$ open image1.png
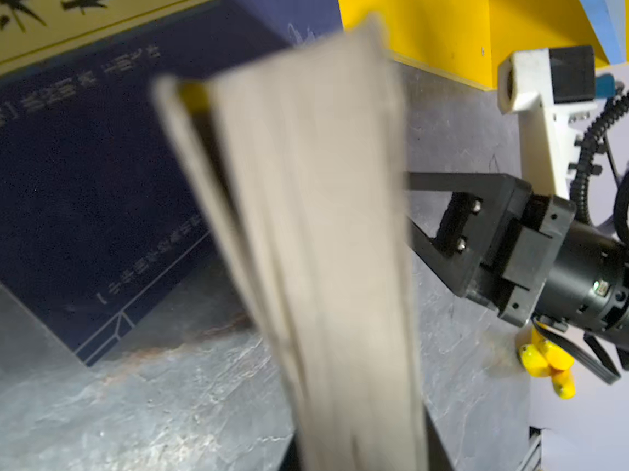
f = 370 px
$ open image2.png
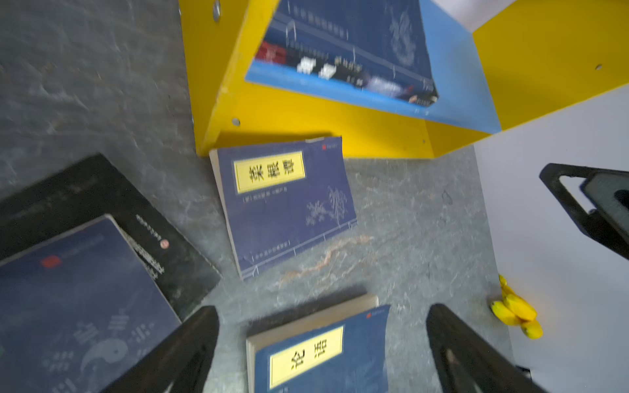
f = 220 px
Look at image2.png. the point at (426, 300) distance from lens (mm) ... 412
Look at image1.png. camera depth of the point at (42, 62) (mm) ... 111
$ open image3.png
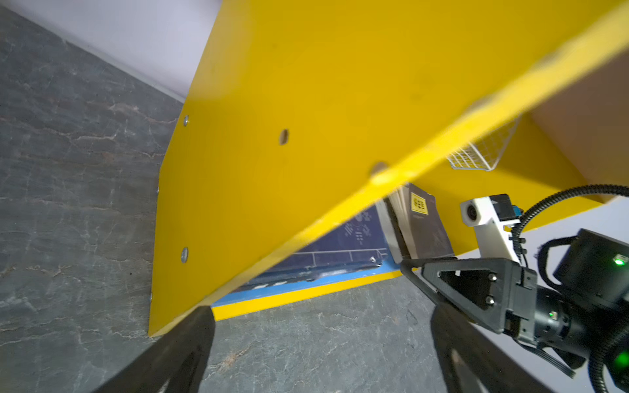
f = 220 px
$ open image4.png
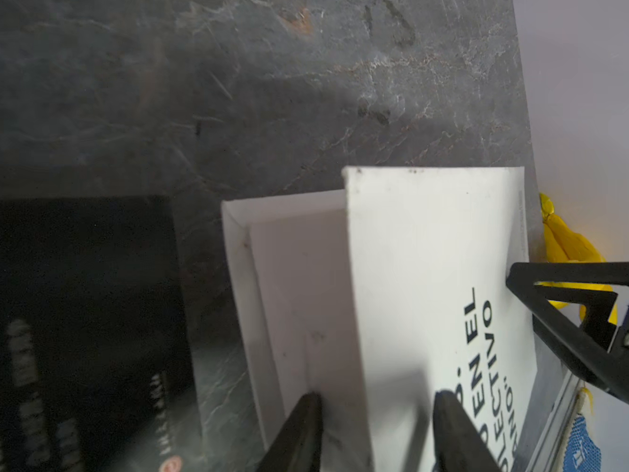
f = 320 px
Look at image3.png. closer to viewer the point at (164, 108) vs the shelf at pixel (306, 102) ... shelf at pixel (306, 102)
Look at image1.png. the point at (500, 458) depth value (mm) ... 501
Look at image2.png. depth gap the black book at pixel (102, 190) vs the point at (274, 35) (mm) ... 55
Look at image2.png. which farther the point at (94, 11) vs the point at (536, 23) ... point at (536, 23)
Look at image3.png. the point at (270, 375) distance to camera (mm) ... 288
